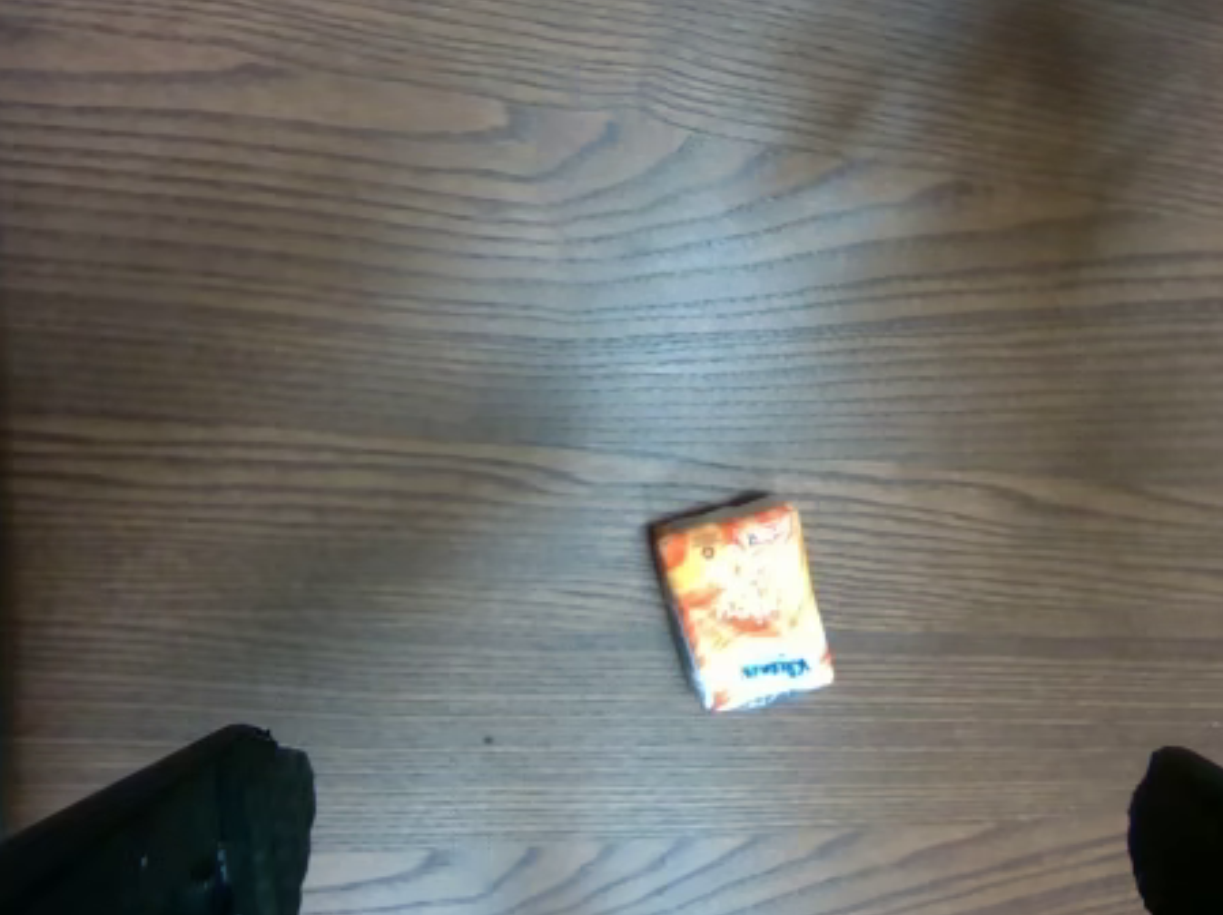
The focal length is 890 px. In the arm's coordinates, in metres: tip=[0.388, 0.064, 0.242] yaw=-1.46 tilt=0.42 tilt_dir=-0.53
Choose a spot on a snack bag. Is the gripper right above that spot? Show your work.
Snack bag: at (731, 551)
Where the gripper would land: (544, 478)
Error right in the image ≈ 0.065 m
Error up in the image ≈ -0.024 m
Image right, in the arm's axes = (cos(yaw), sin(yaw)) = (cos(-1.46), sin(-1.46)) = (0.111, -0.994)
Image up, in the arm's axes = (-sin(yaw), cos(yaw)) = (0.994, 0.111)
Move = error right × image right + error up × image up = 0.065 × (0.111, -0.994) + (-0.024) × (0.994, 0.111) = (-0.017, -0.067) m
New position = tip + move = (0.388, 0.064) + (-0.017, -0.067) = (0.371, -0.003) m
Length of the move = √((-0.017)² + (-0.067)²) = 0.069 m
Lined up (within 0.02 m)? 0.069 ≥ 0.02, so no
